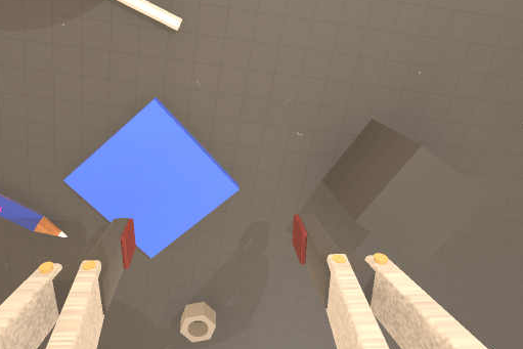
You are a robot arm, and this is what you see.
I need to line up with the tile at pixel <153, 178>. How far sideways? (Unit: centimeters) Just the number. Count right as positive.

-3.2

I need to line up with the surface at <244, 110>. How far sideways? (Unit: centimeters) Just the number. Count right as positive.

1.6

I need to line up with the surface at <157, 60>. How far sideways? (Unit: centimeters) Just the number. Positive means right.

-2.7

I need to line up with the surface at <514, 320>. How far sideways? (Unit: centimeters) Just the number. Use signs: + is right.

19.8

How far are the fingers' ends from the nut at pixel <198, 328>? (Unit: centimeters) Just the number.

9.2

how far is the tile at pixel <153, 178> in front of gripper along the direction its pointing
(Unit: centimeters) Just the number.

2.3

